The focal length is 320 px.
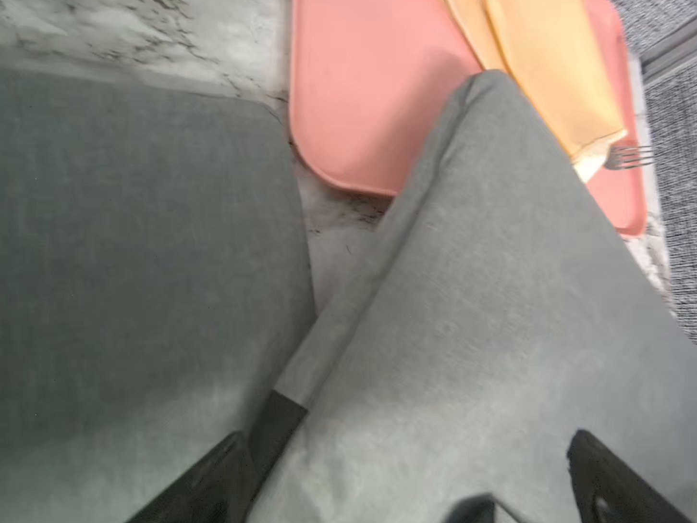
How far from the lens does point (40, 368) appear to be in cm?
12.3

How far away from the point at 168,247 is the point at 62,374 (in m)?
0.050

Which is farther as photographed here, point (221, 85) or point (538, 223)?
point (221, 85)

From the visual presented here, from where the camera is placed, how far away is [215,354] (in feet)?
0.466

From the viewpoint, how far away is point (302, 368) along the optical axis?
0.433 feet

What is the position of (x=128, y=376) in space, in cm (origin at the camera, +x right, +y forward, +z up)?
(-7.8, 13.1, -3.9)

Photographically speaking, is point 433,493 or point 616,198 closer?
point 433,493

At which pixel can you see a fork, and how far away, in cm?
(629, 157), 31.9 cm

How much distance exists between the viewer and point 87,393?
12.6 cm

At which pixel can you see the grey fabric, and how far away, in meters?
[505,321], 0.143 meters

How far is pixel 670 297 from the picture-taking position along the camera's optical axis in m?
0.332

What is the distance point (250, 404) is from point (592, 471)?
0.124 metres

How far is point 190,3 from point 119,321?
0.160m

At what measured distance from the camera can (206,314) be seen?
0.470 ft

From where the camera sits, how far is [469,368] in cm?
13.2

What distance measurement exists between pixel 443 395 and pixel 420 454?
2.4cm

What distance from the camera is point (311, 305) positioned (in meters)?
0.164

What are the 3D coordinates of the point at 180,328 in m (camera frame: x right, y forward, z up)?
(-0.064, 0.139, -0.025)

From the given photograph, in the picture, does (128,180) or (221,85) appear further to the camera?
(221,85)
